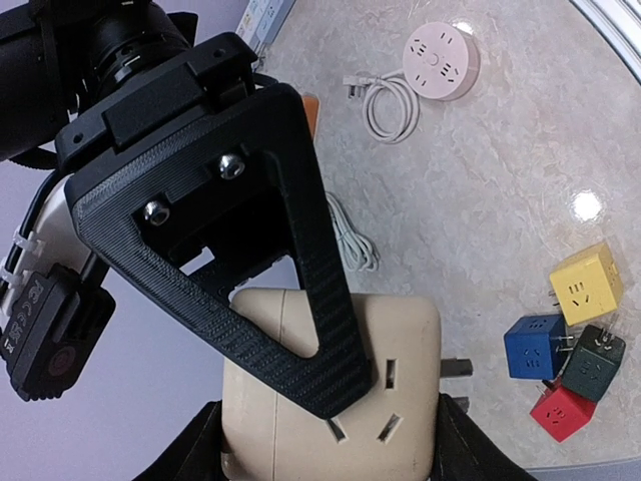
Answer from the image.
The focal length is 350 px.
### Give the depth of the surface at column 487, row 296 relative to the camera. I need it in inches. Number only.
17.0

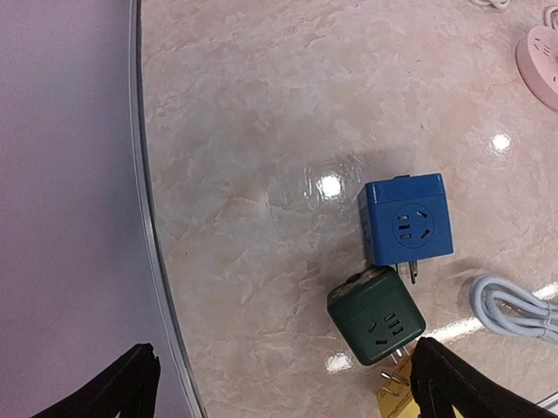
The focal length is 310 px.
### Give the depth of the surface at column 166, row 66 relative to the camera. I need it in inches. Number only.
12.1

